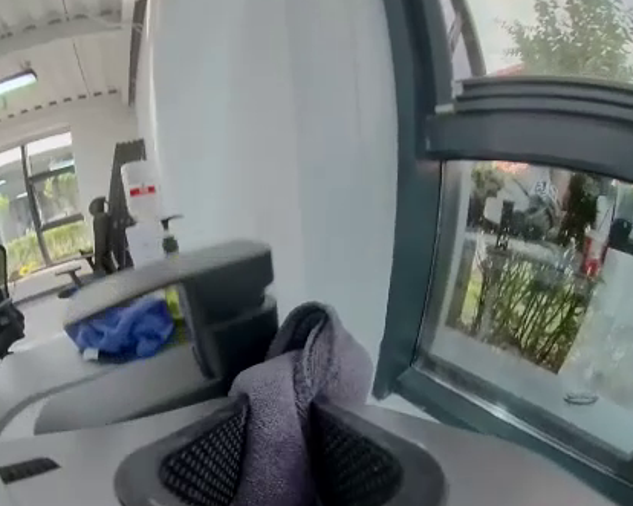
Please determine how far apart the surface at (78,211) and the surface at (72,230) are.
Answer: ~30.6 centimetres
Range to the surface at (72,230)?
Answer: The camera is 242.7 centimetres from the surface at (72,230).
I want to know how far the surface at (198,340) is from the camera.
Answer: I'd estimate 9.3 centimetres.
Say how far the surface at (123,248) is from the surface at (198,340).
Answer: About 236.7 centimetres, straight-line.
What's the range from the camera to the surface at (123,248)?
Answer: It's 171.0 centimetres away.
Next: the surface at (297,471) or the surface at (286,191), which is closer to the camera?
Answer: the surface at (297,471)
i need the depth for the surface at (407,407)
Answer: Somewhere near 51.6 centimetres.
